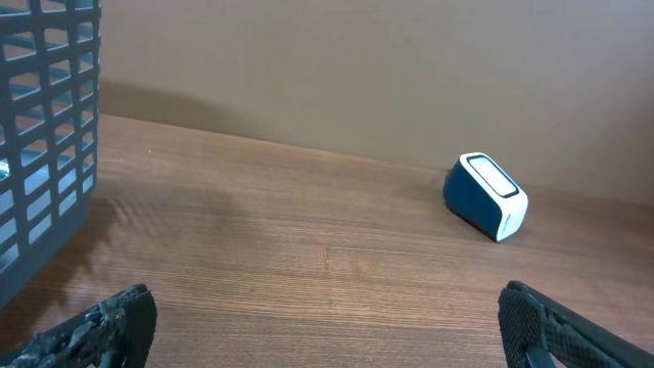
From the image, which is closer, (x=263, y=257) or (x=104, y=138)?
(x=263, y=257)

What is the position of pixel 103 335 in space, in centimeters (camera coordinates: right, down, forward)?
(-4.8, 3.2, 7.0)

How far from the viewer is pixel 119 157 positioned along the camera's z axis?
0.459 metres

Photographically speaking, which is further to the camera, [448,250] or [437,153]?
[437,153]

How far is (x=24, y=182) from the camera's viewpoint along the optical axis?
21.8 cm

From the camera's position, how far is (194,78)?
556mm

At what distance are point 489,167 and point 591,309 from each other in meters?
0.226

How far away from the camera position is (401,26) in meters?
0.538

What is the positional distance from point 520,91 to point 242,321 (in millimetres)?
615

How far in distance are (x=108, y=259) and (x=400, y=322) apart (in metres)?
0.282

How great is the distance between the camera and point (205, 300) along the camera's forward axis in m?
0.293

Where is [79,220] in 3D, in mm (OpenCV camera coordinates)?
(-247, 35, 327)

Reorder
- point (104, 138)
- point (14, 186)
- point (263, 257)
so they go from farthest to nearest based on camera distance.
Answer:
point (104, 138)
point (263, 257)
point (14, 186)

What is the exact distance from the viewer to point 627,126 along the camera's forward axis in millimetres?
667

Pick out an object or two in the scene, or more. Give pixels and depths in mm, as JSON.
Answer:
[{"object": "basket wall", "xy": [46, 134], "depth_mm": 231}, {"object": "scanner", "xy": [487, 194], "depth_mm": 474}]

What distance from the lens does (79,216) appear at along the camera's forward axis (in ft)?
1.058

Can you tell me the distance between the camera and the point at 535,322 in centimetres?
7.4

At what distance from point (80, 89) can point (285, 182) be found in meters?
0.284
